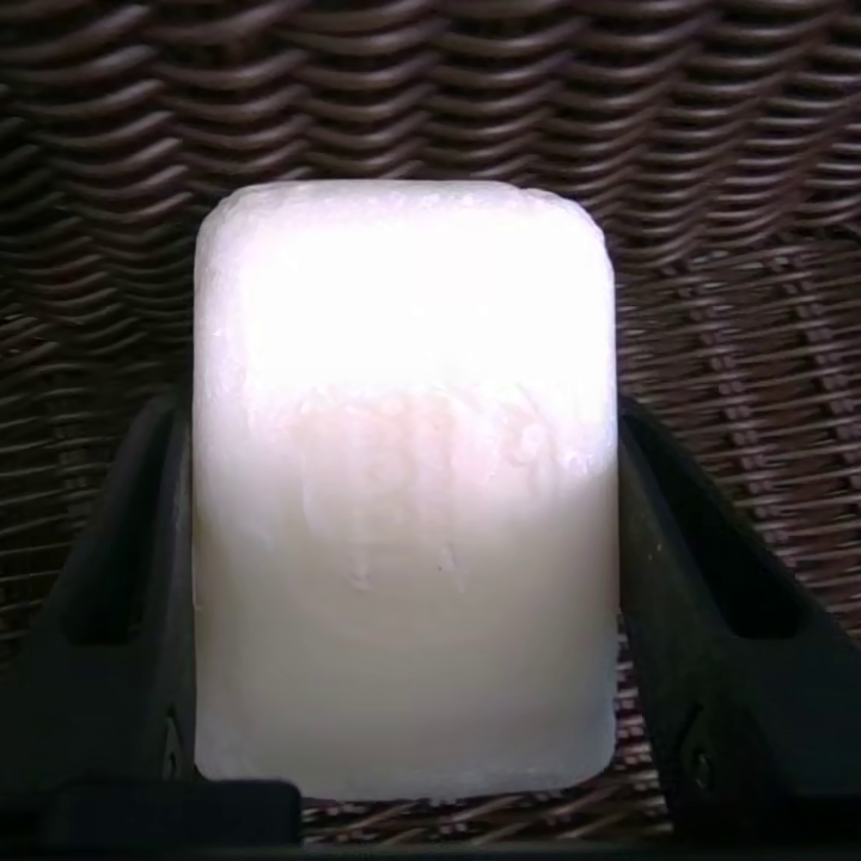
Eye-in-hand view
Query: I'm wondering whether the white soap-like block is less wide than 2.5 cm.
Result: No
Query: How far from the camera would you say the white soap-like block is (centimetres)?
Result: 11.1
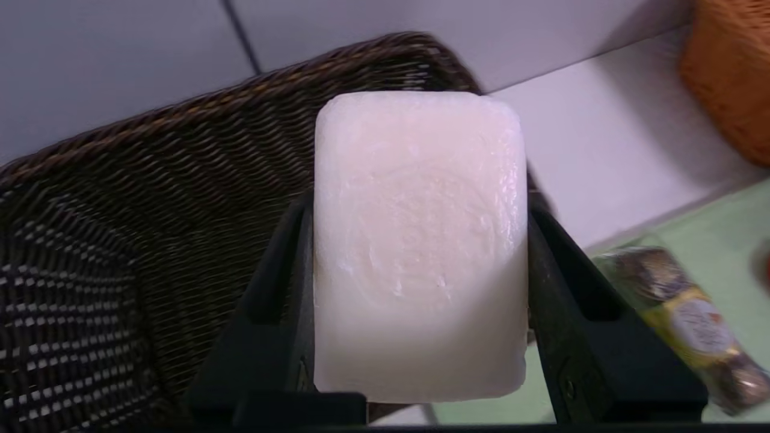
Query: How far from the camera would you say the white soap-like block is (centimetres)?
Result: 11.1
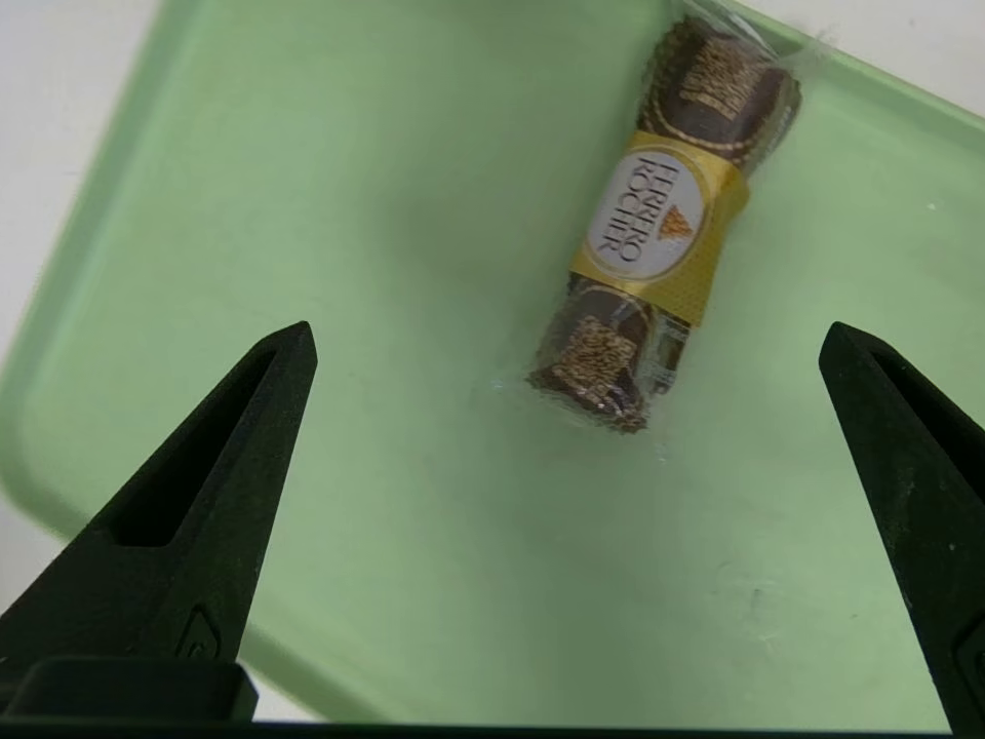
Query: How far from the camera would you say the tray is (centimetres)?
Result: 22.5
